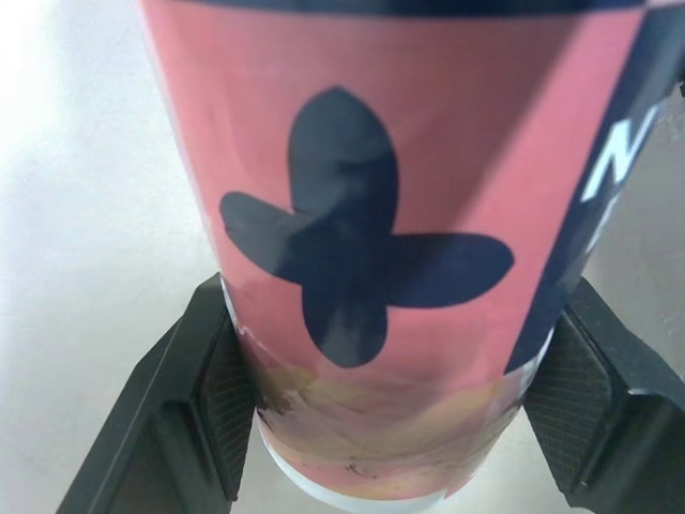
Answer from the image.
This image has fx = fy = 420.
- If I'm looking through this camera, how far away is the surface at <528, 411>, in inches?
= 3.0
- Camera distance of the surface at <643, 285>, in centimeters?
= 12.0
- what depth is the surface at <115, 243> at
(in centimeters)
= 13.3
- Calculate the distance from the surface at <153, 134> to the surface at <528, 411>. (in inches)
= 5.5
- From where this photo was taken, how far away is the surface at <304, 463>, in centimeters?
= 7.3
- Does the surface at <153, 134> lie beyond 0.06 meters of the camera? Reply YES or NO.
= YES
